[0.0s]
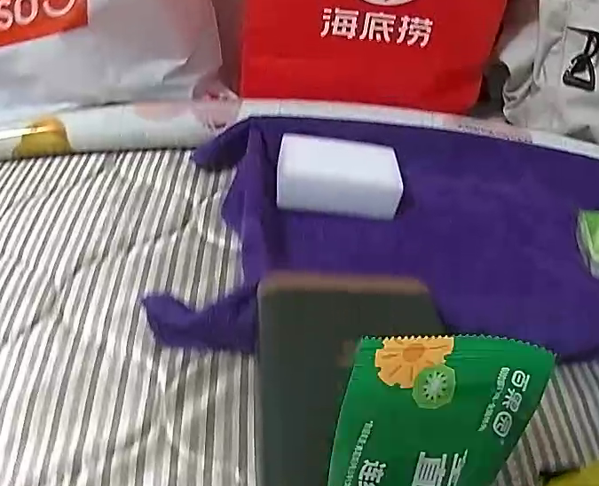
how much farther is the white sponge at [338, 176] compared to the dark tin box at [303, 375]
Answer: 16 centimetres
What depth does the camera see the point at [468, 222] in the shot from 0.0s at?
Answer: 38 centimetres
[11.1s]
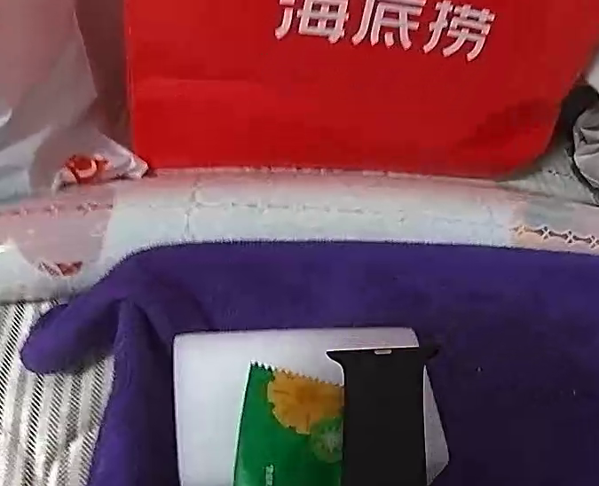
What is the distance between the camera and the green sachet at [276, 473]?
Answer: 13 centimetres
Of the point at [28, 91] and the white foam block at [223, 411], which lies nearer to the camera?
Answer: The white foam block at [223, 411]
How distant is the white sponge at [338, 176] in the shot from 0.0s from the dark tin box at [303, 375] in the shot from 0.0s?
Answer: 19 centimetres
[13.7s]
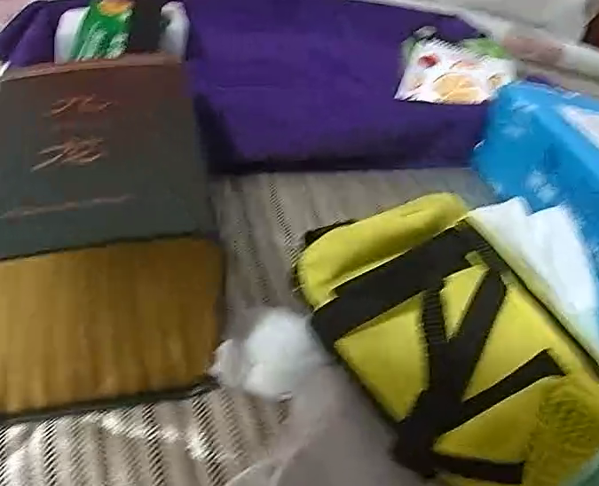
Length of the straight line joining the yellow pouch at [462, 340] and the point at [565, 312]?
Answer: 4 centimetres
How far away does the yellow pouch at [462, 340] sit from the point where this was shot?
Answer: 15 centimetres
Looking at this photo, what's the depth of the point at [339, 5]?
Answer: 41 centimetres
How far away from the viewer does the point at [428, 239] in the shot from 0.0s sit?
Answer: 36 centimetres
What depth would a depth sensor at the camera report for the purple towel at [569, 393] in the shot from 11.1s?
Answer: 20 centimetres
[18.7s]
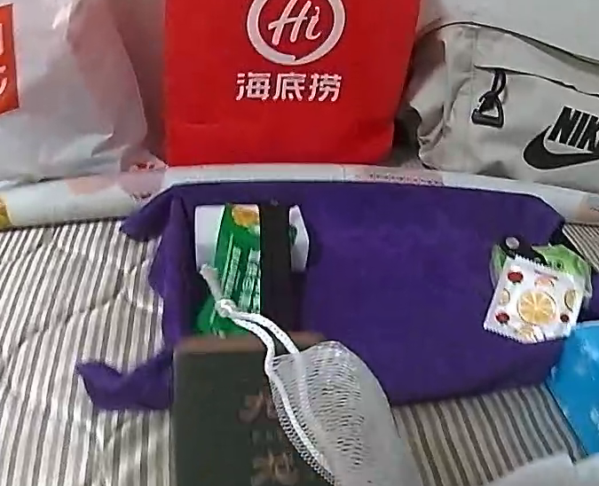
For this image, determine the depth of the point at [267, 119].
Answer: 51 centimetres
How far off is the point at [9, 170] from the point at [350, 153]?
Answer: 32 centimetres
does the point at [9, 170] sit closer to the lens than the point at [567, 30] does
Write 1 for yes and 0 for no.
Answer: 1
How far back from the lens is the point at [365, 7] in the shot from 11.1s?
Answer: 22 centimetres
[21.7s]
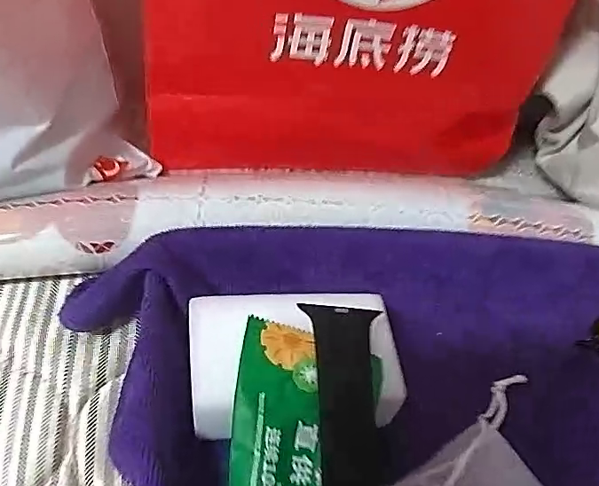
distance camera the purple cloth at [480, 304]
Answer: 26 centimetres
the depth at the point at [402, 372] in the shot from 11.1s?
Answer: 14 centimetres
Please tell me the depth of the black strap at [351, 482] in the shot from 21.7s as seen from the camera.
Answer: 17 centimetres
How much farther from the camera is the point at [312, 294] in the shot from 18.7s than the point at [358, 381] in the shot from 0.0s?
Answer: 26 centimetres
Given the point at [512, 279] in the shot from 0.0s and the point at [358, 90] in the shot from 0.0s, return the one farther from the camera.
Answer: The point at [358, 90] in the shot from 0.0s
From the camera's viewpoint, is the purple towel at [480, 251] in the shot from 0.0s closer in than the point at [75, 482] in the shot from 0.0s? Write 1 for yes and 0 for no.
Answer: 0
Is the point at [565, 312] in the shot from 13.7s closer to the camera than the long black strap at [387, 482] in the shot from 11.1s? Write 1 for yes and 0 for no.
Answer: 0
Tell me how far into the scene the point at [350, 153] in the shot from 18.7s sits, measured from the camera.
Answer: 55 centimetres
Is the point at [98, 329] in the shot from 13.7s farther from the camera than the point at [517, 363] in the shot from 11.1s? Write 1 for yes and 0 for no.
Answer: 0
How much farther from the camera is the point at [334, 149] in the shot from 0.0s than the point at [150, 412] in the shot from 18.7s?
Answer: 8 centimetres
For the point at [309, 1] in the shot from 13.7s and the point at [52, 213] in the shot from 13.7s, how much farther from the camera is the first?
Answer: 29 centimetres
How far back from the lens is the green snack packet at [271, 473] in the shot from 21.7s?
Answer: 17 centimetres
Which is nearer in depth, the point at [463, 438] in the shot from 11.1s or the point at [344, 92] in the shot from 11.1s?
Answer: The point at [463, 438] in the shot from 11.1s
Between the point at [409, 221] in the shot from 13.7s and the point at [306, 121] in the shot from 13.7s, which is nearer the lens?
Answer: The point at [409, 221] in the shot from 13.7s
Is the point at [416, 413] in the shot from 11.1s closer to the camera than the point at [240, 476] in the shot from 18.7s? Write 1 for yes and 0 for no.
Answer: 1
